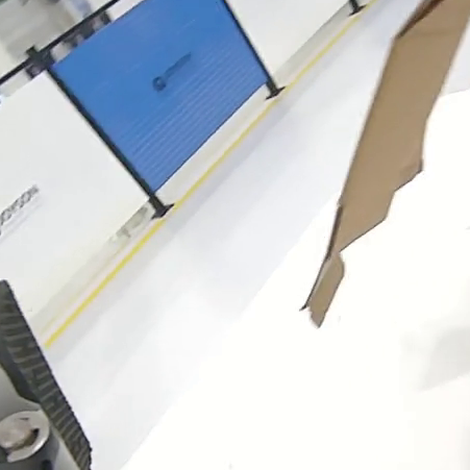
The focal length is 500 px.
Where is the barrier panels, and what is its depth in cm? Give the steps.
Position in the image: (155, 68)
Edges: (124, 16), (215, 132)
Size in pixels = √((215 − 124)² + (132 − 16)²) = 147 px
Real size ≈ 89.3 cm
Depth = focal length × real size ÷ size in pixels = 500 × 89.3 ÷ 147 = 303.7 cm
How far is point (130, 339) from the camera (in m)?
2.304
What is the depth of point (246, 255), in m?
2.263
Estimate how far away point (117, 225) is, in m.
3.126
